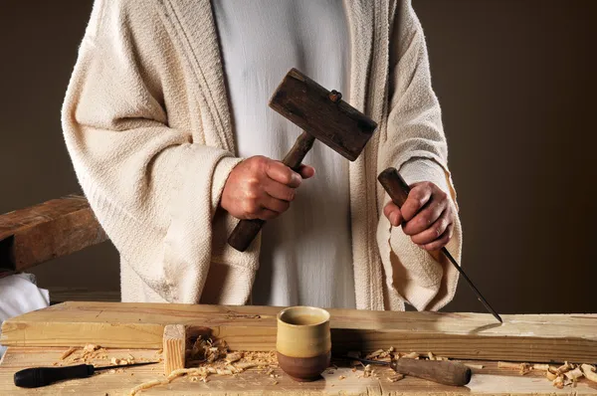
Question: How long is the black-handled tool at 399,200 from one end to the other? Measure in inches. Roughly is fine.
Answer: 11 in

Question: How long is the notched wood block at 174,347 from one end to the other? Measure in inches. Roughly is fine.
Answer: 3 in

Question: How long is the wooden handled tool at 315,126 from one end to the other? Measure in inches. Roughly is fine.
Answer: 11 in

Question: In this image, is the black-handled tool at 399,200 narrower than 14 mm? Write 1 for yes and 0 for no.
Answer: 0

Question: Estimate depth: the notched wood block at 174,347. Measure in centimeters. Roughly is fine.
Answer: 150 cm

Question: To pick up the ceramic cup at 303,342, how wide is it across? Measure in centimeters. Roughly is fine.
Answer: 7 cm

